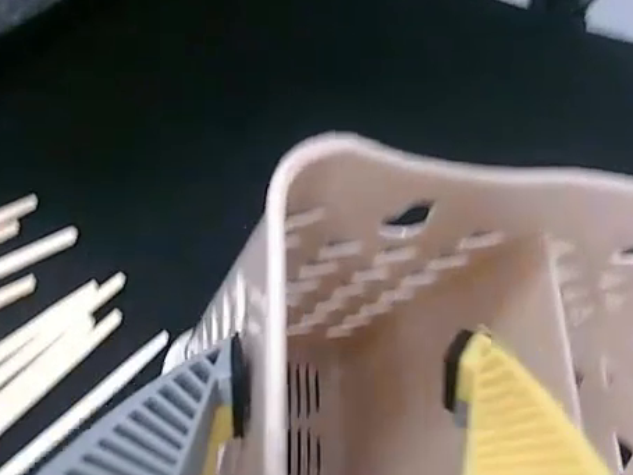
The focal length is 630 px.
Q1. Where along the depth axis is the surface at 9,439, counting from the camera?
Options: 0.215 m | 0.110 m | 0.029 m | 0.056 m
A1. 0.215 m

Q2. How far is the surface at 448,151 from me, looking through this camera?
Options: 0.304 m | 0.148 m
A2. 0.304 m

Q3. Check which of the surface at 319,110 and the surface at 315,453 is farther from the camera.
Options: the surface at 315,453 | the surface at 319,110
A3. the surface at 319,110

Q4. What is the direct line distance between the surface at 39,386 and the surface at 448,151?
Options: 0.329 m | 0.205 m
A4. 0.205 m

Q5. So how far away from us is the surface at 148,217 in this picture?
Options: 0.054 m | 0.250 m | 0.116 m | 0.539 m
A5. 0.250 m

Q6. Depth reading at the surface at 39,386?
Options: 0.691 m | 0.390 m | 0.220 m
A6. 0.220 m

